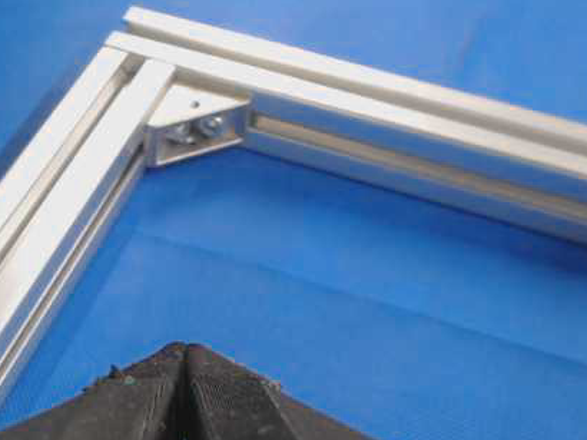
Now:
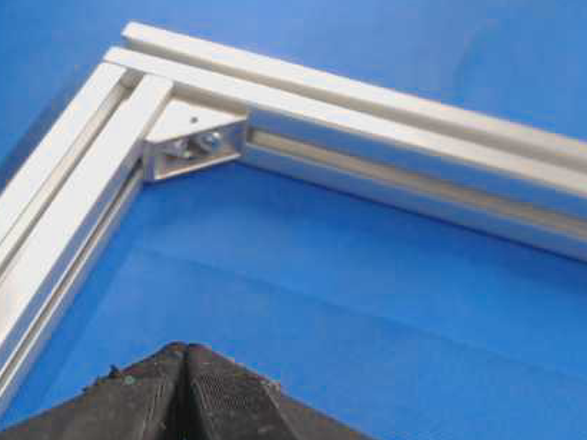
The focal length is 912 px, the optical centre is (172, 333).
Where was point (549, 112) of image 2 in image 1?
[552, 95]
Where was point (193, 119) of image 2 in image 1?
[195, 104]
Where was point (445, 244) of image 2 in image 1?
[448, 229]
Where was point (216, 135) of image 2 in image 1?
[219, 120]
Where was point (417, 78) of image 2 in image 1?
[419, 61]
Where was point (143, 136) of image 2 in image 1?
[145, 121]
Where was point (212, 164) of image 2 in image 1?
[214, 149]
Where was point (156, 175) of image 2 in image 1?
[158, 160]
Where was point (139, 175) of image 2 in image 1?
[141, 160]
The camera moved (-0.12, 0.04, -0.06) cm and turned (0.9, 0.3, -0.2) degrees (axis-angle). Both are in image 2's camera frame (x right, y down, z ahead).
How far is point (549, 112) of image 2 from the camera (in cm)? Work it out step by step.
Match in image 1: (552, 95)
Lens distortion: small
Corrected for the turn = (552, 95) rotated by (-0.9, -0.3, 0.2) degrees = (546, 112)
Disparity in x = 546 − 549 = -3 px, too small to triangulate
Depth by eye ≈ 38.7 cm
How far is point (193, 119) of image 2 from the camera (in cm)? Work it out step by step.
Match in image 1: (195, 104)
Lens distortion: small
Corrected for the turn = (195, 104) rotated by (-0.9, -0.3, 0.2) degrees = (191, 119)
Disparity in x = 191 − 193 = -2 px, too small to triangulate
Depth by eye ≈ 33.9 cm
